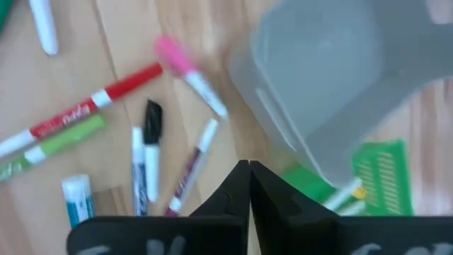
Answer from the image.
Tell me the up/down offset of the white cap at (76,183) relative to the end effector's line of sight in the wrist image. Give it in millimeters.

49 mm down

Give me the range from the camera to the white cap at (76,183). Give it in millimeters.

181 mm

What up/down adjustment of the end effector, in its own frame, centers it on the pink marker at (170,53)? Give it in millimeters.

47 mm up

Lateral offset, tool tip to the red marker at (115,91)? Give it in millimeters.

100 mm to the left

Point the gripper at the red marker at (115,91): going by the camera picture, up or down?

up

